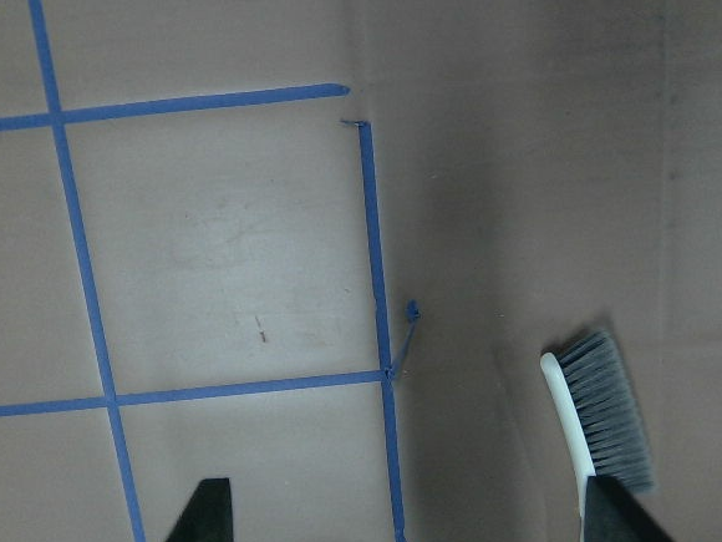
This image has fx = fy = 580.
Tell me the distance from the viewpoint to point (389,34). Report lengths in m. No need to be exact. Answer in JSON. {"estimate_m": 0.45}
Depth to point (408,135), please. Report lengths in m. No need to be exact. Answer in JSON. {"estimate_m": 0.46}
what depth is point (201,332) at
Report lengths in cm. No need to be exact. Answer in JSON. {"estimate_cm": 49}
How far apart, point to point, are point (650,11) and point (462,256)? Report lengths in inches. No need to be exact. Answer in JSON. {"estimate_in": 9}
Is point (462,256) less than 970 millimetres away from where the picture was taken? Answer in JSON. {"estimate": true}
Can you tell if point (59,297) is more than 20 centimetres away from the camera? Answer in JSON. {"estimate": true}
